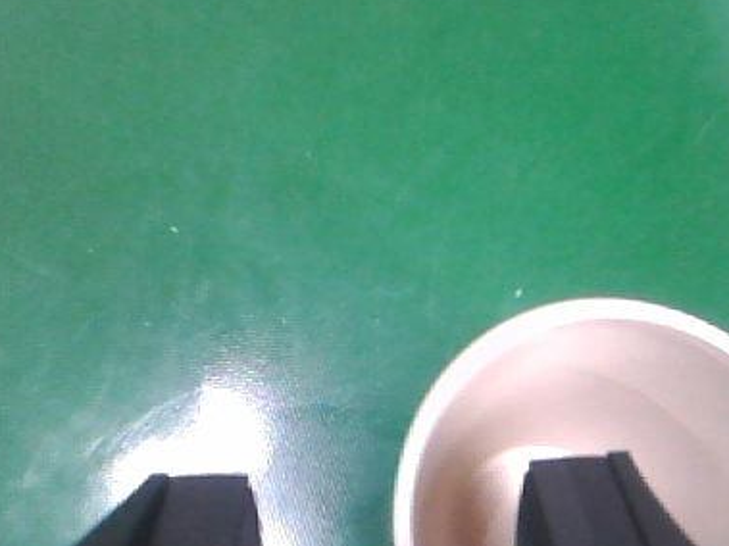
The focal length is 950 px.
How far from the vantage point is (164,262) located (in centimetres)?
29.7

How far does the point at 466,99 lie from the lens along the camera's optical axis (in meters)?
0.312

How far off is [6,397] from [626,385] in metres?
0.182

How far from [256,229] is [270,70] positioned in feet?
0.186

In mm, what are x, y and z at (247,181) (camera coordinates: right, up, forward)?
(-37, 29, 304)

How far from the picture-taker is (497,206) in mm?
298

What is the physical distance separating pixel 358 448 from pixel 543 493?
0.178 meters

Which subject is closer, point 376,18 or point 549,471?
point 549,471

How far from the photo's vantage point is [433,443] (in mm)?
184

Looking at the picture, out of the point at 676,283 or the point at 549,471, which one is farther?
the point at 676,283

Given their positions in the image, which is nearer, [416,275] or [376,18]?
[416,275]

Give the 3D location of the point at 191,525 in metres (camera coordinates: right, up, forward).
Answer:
(-0.018, -0.026, 0.098)

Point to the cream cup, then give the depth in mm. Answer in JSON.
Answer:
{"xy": [699, 445], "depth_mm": 204}

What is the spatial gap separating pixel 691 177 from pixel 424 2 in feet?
0.350

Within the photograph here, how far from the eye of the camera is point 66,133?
313mm

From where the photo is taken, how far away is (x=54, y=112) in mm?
315

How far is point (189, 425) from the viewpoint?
0.919ft

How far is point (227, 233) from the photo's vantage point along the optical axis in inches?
11.77
